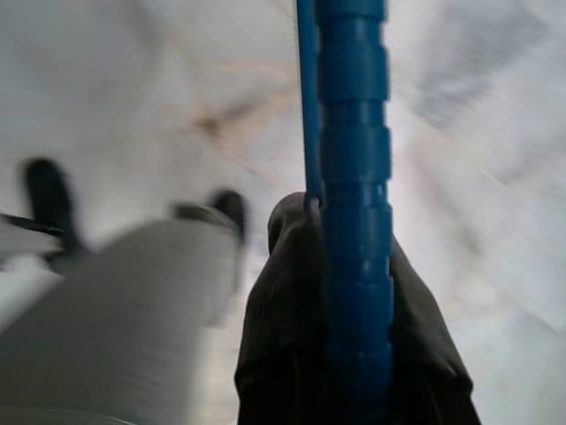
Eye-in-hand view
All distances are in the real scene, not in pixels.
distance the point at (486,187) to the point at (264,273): 66.2 centimeters
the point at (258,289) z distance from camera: 6.8 centimeters
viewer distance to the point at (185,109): 56.0 centimeters
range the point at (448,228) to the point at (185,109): 49.2 centimeters
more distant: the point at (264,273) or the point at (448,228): the point at (448,228)
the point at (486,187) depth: 62.3 centimeters
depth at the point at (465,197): 62.2 centimeters
